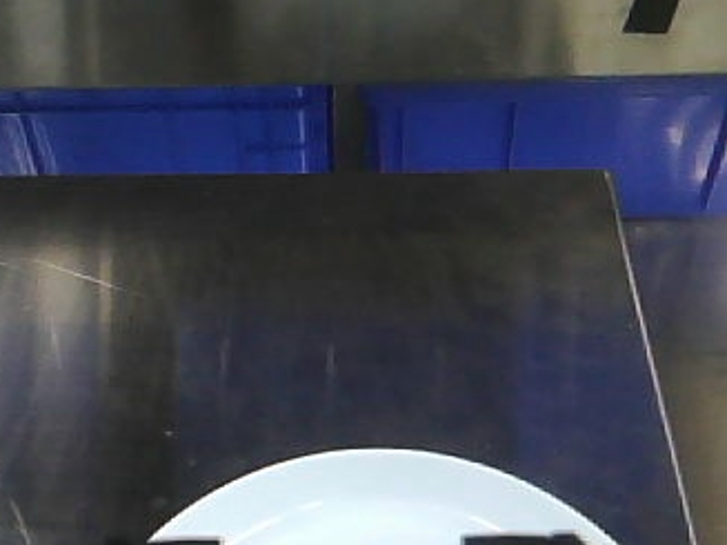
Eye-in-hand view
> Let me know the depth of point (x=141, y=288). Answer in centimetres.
Approx. 44.4 cm.
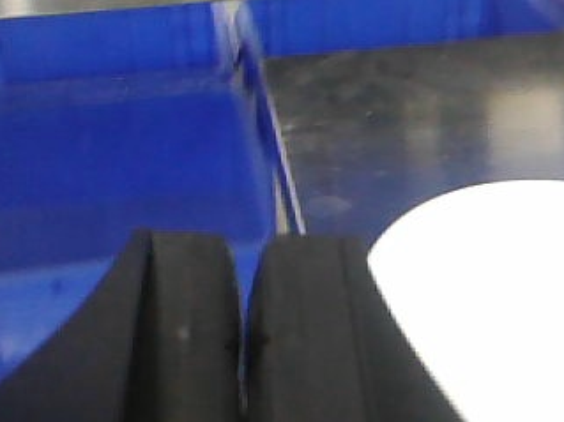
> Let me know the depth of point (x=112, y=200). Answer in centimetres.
Approx. 113.9 cm.
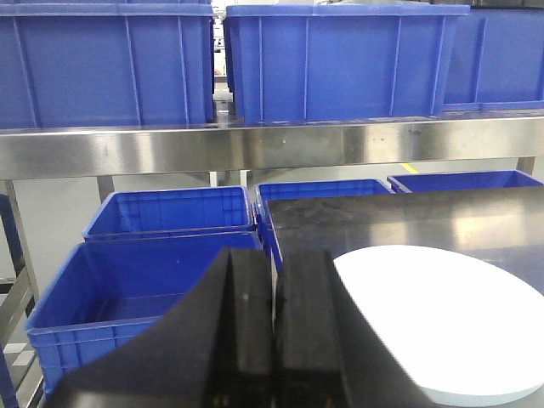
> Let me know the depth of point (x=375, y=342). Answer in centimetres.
Approx. 8.0 cm.
